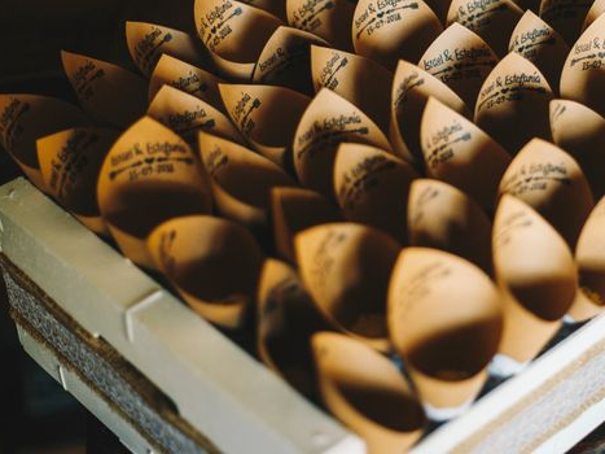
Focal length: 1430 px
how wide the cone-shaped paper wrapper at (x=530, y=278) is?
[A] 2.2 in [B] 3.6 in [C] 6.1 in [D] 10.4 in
[A] 2.2 in
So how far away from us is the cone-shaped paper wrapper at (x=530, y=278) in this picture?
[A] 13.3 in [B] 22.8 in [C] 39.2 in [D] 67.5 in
[C] 39.2 in
